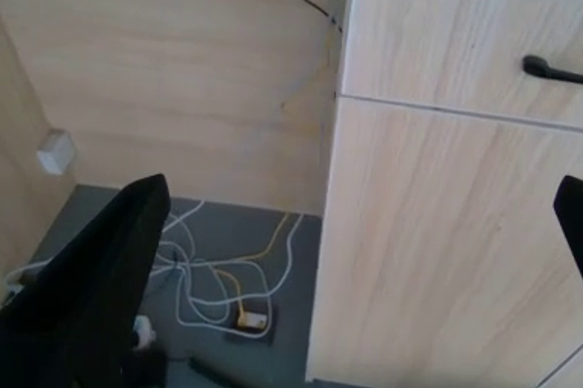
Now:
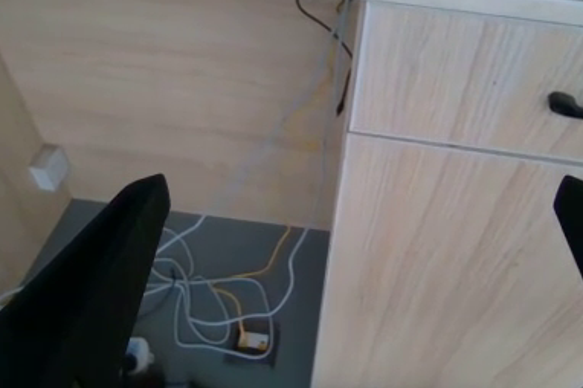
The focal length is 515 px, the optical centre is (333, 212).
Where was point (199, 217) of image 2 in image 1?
[198, 202]
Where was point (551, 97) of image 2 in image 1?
[525, 59]
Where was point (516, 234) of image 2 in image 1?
[498, 198]
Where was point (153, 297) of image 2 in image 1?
[156, 278]
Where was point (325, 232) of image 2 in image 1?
[320, 215]
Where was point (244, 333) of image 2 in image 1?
[244, 313]
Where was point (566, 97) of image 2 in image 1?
[539, 59]
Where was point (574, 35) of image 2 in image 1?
[544, 0]
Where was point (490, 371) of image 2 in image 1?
[479, 342]
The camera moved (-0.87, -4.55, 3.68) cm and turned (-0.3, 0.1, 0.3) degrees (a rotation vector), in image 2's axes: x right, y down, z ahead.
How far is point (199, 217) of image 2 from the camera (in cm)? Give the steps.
Same point in image 1: (198, 202)
Lens distortion: small
Without the rotation = (198, 202) rotated by (0.3, -0.1, -0.3) degrees = (197, 200)
Shift in y = 200 - 217 = -17 px
Pixels from centre = 200 - 212 = -12 px
Depth = (focal length * move down - pixels from centre * move ahead) / shift = (515 * (-4.55) - (-12) * 3.68) / (-17) = (-2343.25 - (-44.16)) / (-17) = -2299.09 / (-17) = 135.2 cm
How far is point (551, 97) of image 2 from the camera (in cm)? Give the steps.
Same point in image 1: (525, 59)
Lens distortion: small
Without the rotation = (525, 59) rotated by (0.3, -0.1, -0.3) degrees = (523, 55)
Shift in y = 55 - 97 = -42 px
Pixels from centre = 55 - 212 = -157 px
Depth = (focal length * move down - pixels from centre * move ahead) / shift = (515 * (-4.55) - (-157) * 3.68) / (-42) = (-2343.25 - (-577.76)) / (-42) = -1765.49 / (-42) = 42.0 cm
